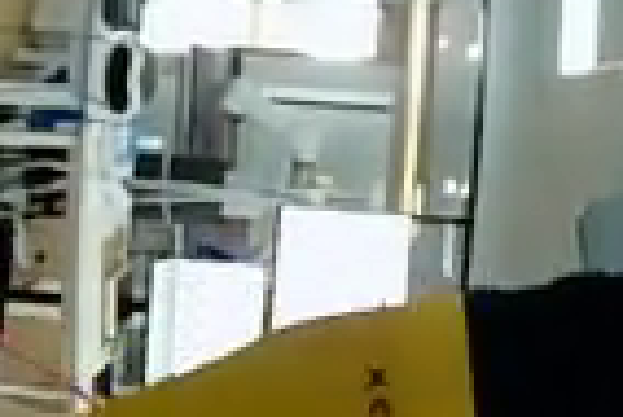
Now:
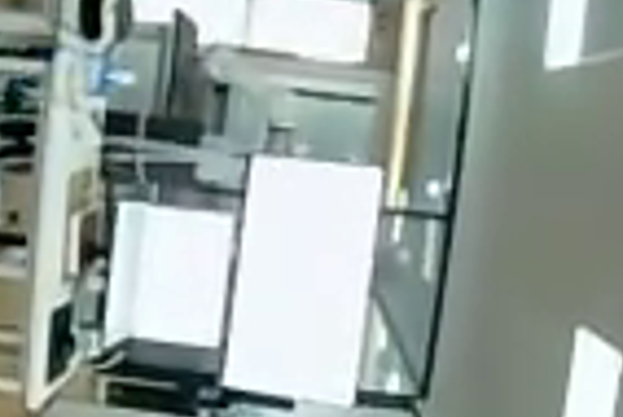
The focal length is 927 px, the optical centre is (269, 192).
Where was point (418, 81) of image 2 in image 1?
[429, 77]
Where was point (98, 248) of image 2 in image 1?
[135, 303]
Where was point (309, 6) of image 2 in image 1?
[317, 8]
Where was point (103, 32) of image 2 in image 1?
[130, 103]
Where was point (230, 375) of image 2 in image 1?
out of view
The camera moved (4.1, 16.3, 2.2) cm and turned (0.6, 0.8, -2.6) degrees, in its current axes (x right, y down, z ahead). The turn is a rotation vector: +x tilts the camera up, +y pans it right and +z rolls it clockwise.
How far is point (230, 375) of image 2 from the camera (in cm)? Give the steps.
Same point in image 1: out of view, so can't triangulate
Depth ≈ 235.0 cm
